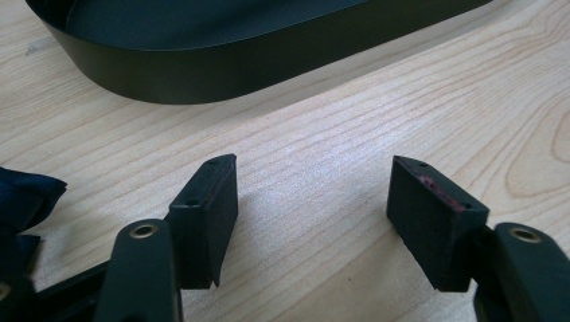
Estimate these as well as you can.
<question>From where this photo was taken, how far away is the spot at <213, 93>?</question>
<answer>The spot at <213, 93> sits about 12.9 centimetres away.</answer>
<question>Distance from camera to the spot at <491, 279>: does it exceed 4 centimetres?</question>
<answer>Yes</answer>
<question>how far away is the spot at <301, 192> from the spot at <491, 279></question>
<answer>Close to 6.5 centimetres.</answer>
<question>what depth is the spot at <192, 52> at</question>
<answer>It's roughly 10.9 centimetres from the lens.</answer>
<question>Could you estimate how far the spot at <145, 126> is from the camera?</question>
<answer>Approximately 12.7 centimetres.</answer>
